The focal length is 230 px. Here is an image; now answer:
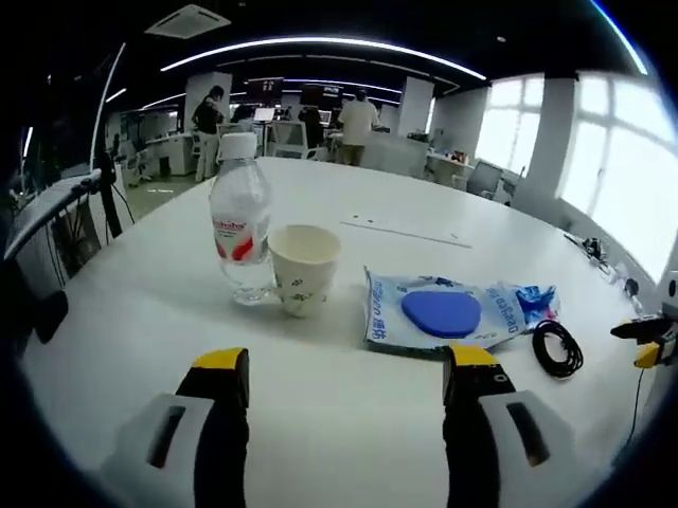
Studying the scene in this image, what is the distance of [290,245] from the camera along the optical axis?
8.64 inches

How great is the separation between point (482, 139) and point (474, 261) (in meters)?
4.335

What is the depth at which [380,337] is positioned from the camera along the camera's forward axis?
210 millimetres

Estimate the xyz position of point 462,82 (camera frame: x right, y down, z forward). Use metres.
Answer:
(2.624, -3.852, 3.434)

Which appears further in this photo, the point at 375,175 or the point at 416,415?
the point at 375,175

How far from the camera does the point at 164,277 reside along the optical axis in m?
0.234

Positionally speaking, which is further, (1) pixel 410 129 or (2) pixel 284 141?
(1) pixel 410 129

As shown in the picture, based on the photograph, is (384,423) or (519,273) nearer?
(384,423)

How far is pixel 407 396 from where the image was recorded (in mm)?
168

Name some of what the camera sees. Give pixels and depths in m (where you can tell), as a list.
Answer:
- paper cup [304, 269]: 0.187 m
- bare white desk [350, 212]: 0.494 m
- blue-printed packet [440, 313]: 0.241 m
- clear water bottle [241, 220]
- small black cable coil [557, 347]

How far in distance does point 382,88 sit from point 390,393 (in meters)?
6.488

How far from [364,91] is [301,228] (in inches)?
107.70

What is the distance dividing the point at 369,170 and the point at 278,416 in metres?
0.939

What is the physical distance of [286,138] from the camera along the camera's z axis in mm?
2341

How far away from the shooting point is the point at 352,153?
2.582m

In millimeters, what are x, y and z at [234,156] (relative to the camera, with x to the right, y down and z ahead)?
(-92, -79, 156)

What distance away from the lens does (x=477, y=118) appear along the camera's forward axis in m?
3.387

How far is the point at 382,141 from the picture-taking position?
146.8 cm
